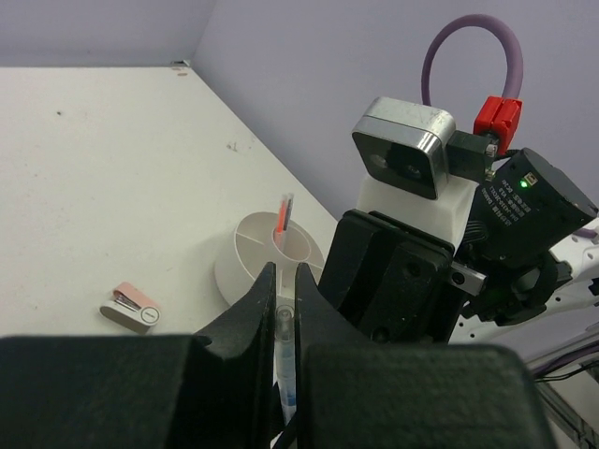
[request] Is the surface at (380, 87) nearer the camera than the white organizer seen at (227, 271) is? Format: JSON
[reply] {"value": false}
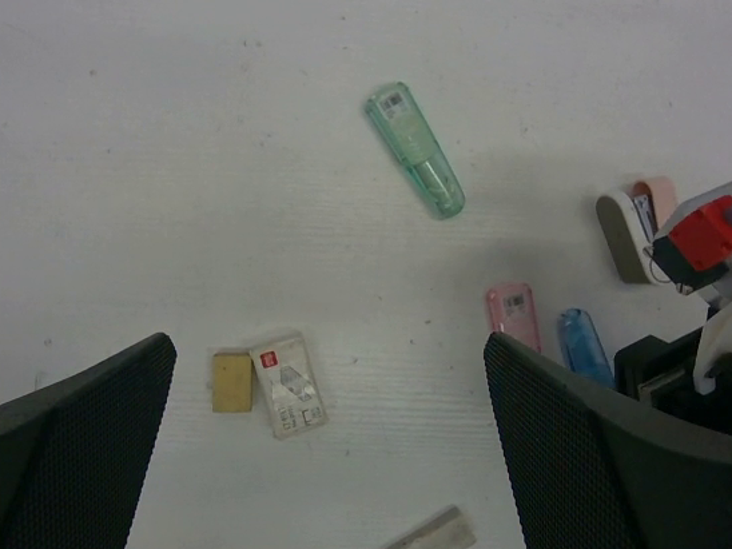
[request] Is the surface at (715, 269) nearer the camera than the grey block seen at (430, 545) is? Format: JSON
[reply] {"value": true}
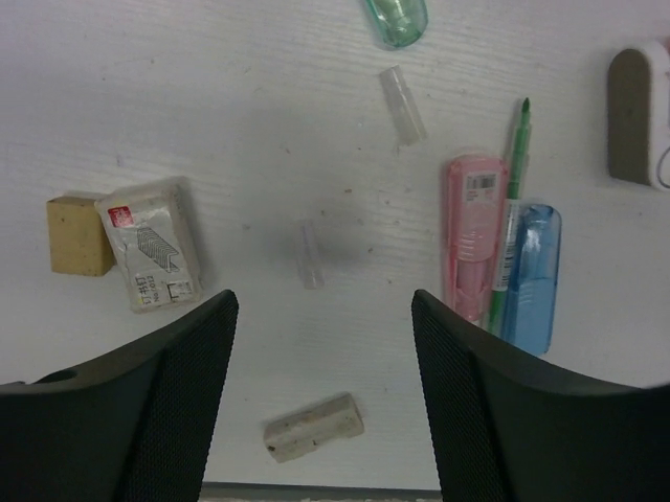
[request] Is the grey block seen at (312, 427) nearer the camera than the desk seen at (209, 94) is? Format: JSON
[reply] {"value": false}
